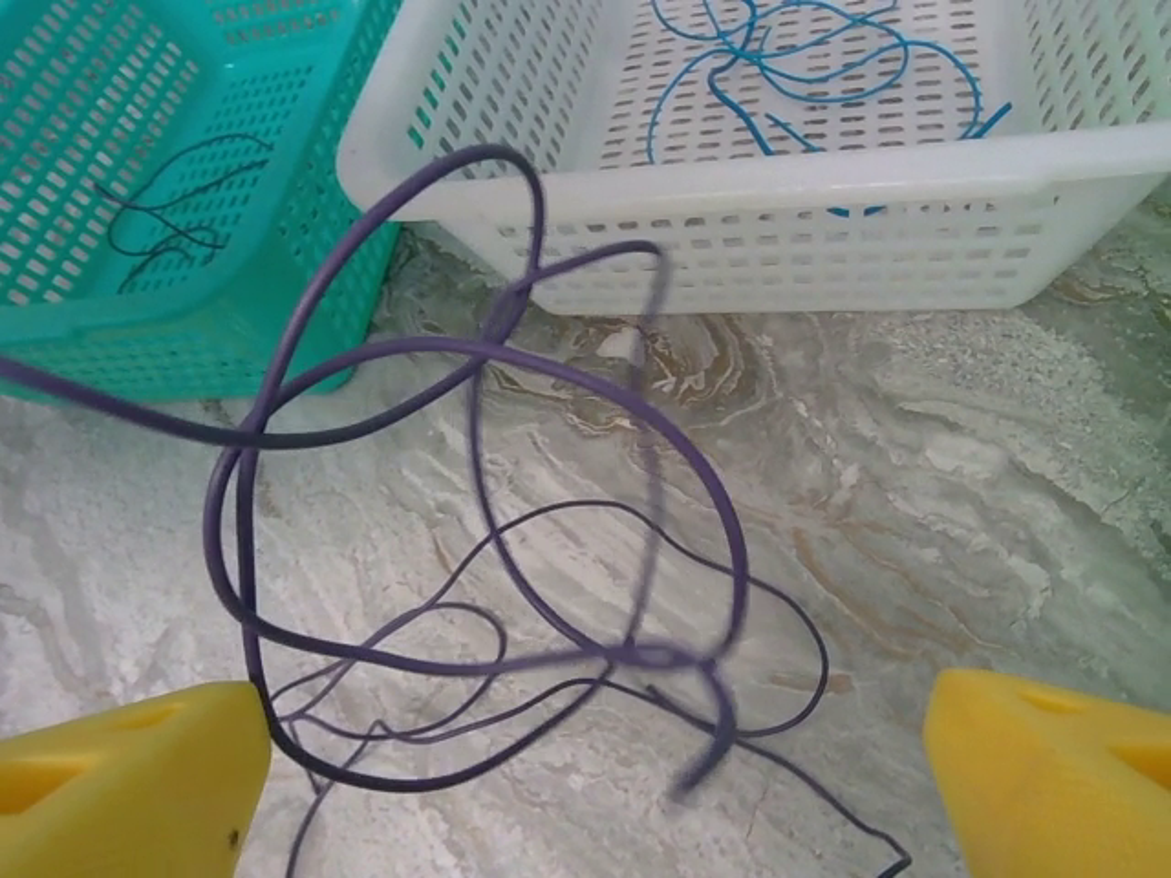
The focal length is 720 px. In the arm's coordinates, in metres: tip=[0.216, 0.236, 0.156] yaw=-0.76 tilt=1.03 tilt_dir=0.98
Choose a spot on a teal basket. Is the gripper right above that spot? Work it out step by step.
Teal basket: at (183, 357)
Going straight down, the gripper lands at: (727, 806)
Gap right in the picture: about -0.186 m
Gap up in the picture: about 0.159 m
Picture right, in the arm's axes = (cos(yaw), sin(yaw)) = (cos(-0.76), sin(-0.76)) = (0.725, -0.689)
Picture up, in the arm's axes = (-sin(yaw), cos(yaw)) = (0.689, 0.725)
Move = gap right * picture right + gap up * picture up = -0.186 * (0.725, -0.689) + 0.159 * (0.689, 0.725) = (-0.025, 0.243) m
New position = tip + move = (0.216, 0.236) + (-0.025, 0.243) = (0.191, 0.479) m
Length of the move = sqrt((-0.025)^2 + 0.243^2) = 0.244 m
Lined up (within 0.02 m)? 0.244 >= 0.02, so no
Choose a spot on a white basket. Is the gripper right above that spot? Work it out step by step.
White basket: at (732, 183)
Going straight down, the gripper lands at: (727, 806)
Gap right in the picture: about 0.030 m
Gap up in the picture: about 0.129 m
Picture right, in the arm's axes = (cos(yaw), sin(yaw)) = (cos(-0.76), sin(-0.76)) = (0.725, -0.689)
Picture up, in the arm's axes = (-sin(yaw), cos(yaw)) = (0.689, 0.725)
Move = gap right * picture right + gap up * picture up = 0.030 * (0.725, -0.689) + 0.129 * (0.689, 0.725) = (0.111, 0.073) m
New position = tip + move = (0.216, 0.236) + (0.111, 0.073) = (0.327, 0.309) m
Length of the move = sqrt(0.111^2 + 0.073^2) = 0.133 m
Lined up (within 0.02 m)? 0.133 >= 0.02, so no
